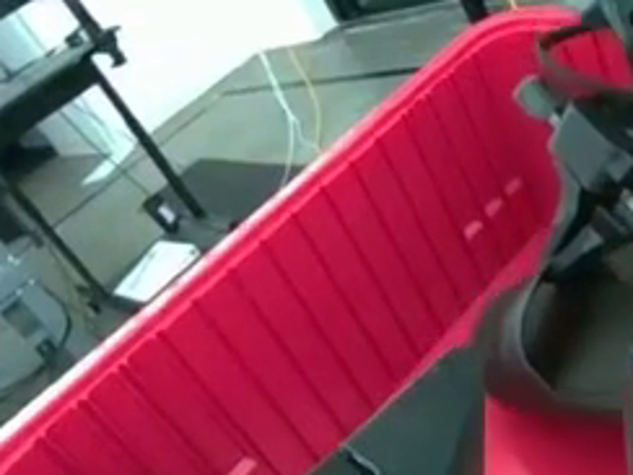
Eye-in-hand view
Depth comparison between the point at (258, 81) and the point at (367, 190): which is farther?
the point at (258, 81)
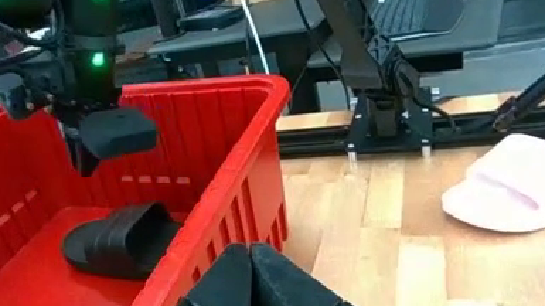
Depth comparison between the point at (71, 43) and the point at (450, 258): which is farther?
the point at (450, 258)
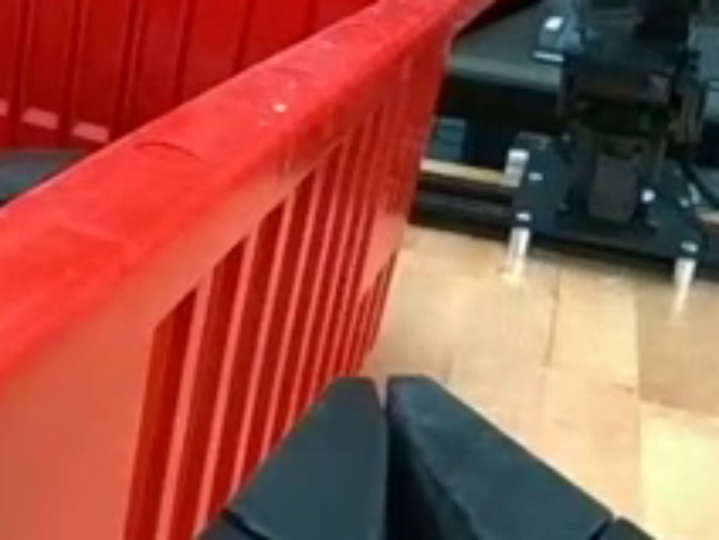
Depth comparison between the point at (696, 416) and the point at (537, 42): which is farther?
the point at (537, 42)
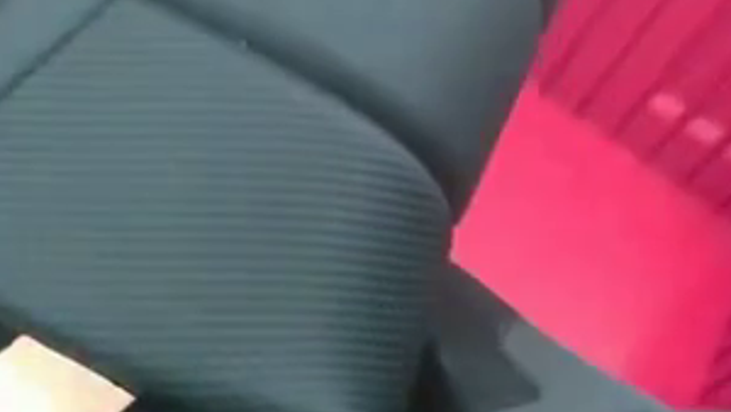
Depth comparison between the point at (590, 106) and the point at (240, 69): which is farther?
the point at (590, 106)
